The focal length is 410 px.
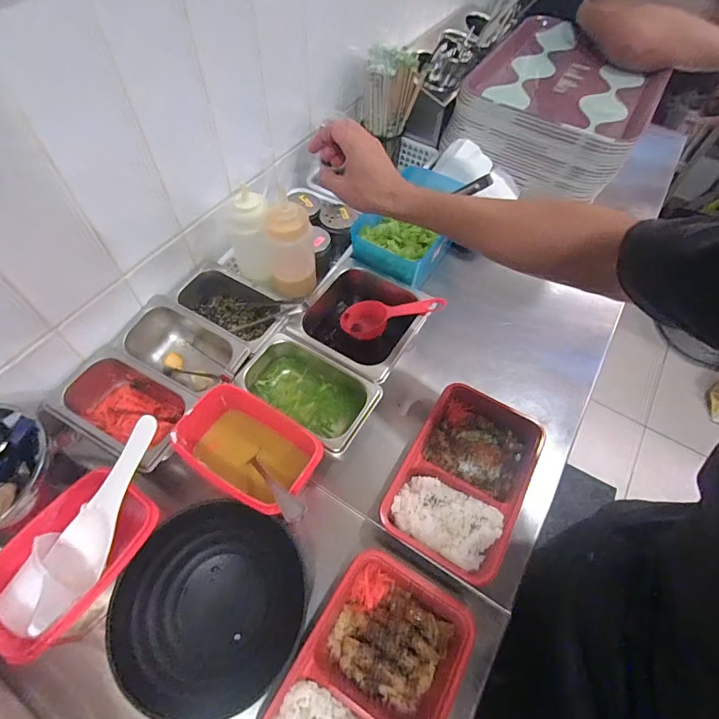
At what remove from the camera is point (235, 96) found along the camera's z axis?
2.051 ft

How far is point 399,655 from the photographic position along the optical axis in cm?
42.3

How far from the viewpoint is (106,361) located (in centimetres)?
55.0

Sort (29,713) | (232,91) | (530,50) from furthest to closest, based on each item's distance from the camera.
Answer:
(530,50) > (232,91) > (29,713)

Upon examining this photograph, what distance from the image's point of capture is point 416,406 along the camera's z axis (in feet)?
1.981

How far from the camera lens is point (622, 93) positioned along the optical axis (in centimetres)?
79.1

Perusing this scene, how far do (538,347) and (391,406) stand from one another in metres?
0.263

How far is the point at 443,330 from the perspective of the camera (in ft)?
2.196

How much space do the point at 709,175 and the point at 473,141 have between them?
4.965 feet

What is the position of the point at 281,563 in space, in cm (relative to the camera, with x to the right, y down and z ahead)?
(-8.9, 23.4, 47.4)

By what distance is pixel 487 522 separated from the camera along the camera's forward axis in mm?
474

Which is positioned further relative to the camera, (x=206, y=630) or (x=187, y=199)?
(x=187, y=199)

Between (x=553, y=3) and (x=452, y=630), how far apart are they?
1184 mm

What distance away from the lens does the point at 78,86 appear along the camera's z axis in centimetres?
39.0

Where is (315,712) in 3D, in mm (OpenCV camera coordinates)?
(-41, 325, 381)

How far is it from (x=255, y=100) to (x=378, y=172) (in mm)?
316

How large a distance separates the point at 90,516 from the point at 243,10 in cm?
64.9

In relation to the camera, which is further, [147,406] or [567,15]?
[567,15]

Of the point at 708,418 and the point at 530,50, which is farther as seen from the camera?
the point at 708,418

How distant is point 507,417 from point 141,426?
0.438 meters

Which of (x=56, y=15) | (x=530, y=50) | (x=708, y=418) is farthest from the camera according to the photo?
(x=708, y=418)

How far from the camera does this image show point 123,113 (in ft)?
1.450

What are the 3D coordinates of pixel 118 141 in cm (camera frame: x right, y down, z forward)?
(-26.1, -23.7, 45.0)
